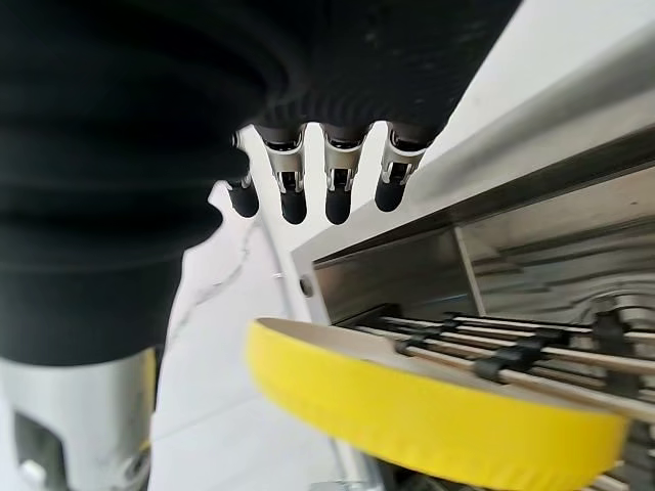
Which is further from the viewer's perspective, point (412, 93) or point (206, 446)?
point (206, 446)

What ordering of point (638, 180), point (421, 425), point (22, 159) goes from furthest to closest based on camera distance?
1. point (638, 180)
2. point (421, 425)
3. point (22, 159)

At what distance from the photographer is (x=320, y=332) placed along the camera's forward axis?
0.22 metres

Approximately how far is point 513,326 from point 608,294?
104 mm

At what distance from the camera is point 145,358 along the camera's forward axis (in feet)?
0.21

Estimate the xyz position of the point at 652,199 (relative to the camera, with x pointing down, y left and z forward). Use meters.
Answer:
(-0.044, -0.234, 0.218)

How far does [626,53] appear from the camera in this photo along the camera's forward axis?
87mm

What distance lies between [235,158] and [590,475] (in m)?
0.16

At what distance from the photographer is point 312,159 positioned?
1.016 ft

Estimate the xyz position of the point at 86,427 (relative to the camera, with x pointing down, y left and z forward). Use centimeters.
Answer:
(3.1, 4.3, 6.1)

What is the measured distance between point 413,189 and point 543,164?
77 mm

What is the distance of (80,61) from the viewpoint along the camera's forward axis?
39 millimetres

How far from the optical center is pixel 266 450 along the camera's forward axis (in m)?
0.46

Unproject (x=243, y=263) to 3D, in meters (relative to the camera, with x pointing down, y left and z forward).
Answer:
(0.000, 0.104, 0.480)

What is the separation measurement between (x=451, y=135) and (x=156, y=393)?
0.16m

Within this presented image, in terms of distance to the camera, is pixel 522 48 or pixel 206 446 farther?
pixel 206 446

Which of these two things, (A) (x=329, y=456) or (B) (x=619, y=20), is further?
(A) (x=329, y=456)

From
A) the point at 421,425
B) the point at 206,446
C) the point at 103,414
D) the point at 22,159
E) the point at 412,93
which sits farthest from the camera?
the point at 206,446

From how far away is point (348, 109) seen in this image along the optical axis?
0.09 m

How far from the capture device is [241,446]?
45.2 centimetres

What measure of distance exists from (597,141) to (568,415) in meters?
0.09

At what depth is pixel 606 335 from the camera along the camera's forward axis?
174 millimetres
